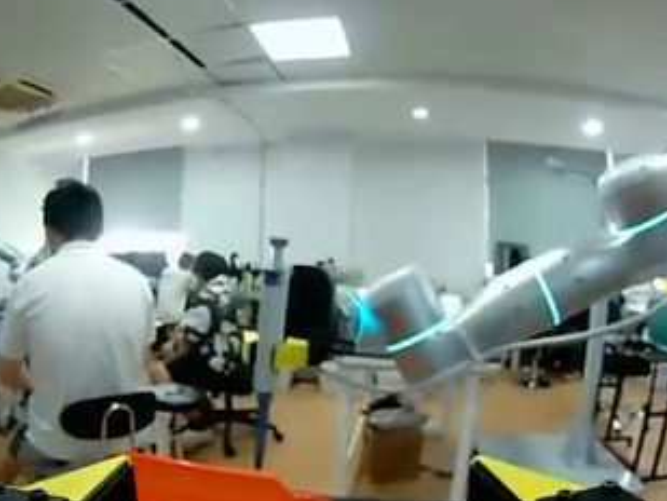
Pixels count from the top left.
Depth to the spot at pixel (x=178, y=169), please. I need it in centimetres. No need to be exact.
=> 559
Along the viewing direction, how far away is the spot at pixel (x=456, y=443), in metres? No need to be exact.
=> 2.57
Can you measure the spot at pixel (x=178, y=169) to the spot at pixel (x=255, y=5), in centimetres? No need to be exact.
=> 347
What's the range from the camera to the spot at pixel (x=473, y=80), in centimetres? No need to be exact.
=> 355
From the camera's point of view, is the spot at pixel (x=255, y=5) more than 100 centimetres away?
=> yes
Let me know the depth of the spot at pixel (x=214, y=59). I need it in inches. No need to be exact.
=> 130
